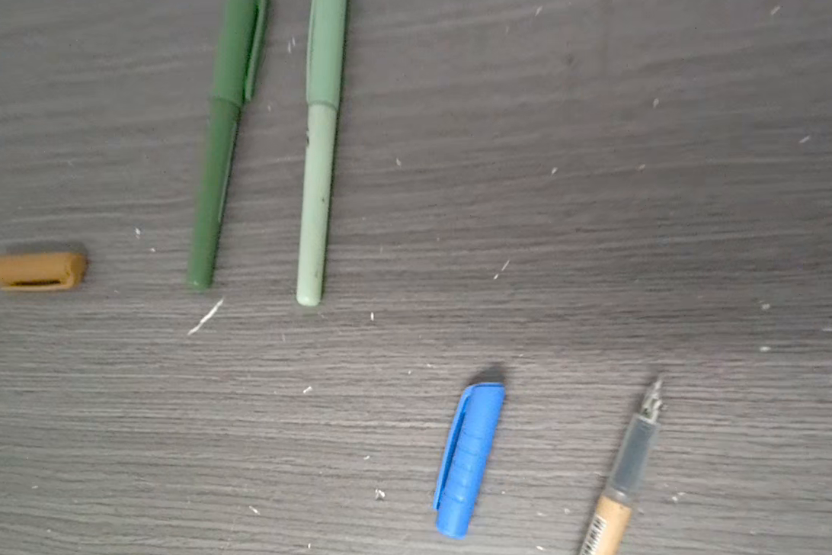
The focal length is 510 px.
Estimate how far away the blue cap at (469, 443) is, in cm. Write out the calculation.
Real size ≈ 5.7 cm
Edges: (444, 533), (486, 383)
Size in pixels = √((486 − 444)² + (533 − 383)²) = 156 px
Depth = focal length × real size ÷ size in pixels = 510 × 5.7 ÷ 156 = 18.6 cm
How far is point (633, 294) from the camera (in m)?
0.197
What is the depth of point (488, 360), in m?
0.209
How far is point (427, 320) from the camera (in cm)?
21.6
